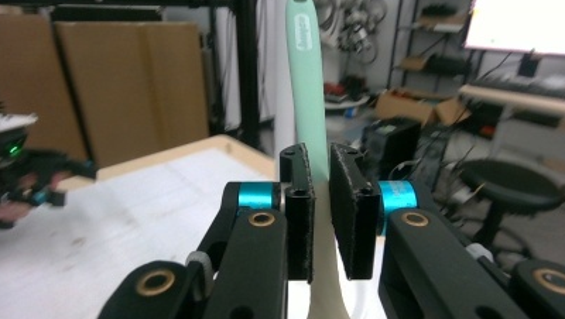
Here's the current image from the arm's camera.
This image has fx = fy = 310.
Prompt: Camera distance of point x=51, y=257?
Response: About 43.5 centimetres.

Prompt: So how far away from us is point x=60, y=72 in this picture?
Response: The camera is 164.8 centimetres from point x=60, y=72.

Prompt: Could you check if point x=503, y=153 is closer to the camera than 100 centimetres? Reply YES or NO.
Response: NO.

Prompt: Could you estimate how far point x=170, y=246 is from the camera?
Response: Looks like 45.7 centimetres.

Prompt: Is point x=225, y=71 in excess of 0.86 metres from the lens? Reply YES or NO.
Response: YES.

